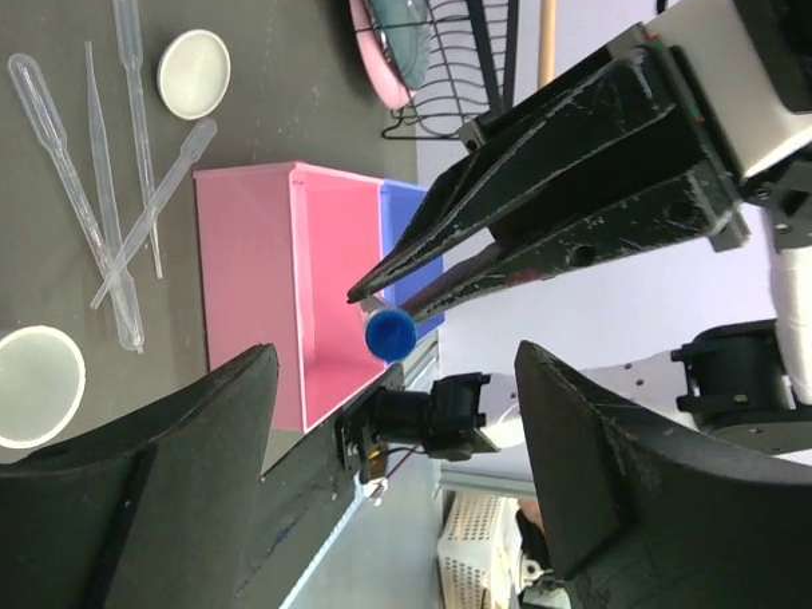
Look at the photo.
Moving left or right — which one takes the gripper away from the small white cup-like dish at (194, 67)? right
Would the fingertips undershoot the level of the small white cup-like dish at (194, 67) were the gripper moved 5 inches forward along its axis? yes
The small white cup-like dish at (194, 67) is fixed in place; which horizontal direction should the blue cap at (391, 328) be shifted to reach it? left
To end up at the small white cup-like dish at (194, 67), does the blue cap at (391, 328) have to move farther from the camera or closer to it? farther
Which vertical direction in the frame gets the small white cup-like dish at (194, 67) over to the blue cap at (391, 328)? down
